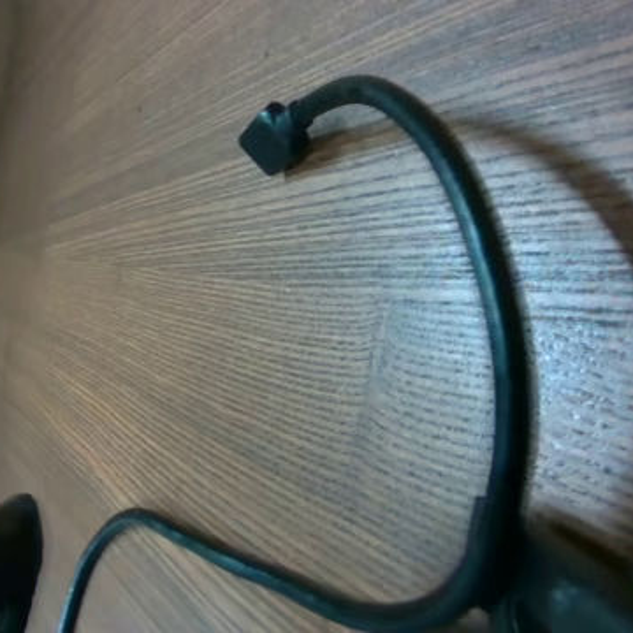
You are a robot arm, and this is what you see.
distance camera the small plug at (x=273, y=139) around 16.0 centimetres
need width of the small plug at (x=273, y=139) around 1.7 centimetres
